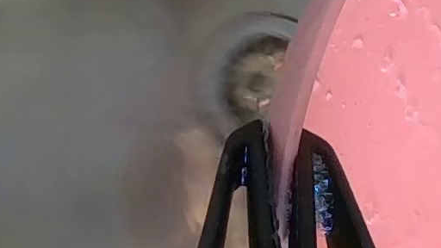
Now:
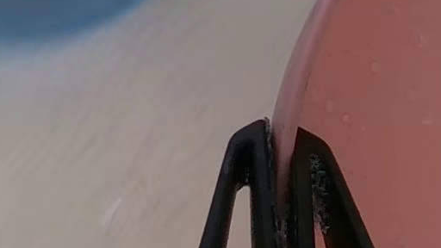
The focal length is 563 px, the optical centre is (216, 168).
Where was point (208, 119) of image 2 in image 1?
out of view
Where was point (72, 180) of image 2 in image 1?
out of view
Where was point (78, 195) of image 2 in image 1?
out of view
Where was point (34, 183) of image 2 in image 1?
out of view
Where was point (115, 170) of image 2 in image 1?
out of view
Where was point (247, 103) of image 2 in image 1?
out of view
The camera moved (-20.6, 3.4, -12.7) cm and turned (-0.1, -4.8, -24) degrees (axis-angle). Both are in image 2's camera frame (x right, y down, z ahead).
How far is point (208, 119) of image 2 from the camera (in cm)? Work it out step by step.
In image 1: out of view, so can't triangulate
Depth by eye ≈ 28.5 cm
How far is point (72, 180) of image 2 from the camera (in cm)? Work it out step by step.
In image 1: out of view, so can't triangulate
Depth by eye ≈ 27.5 cm
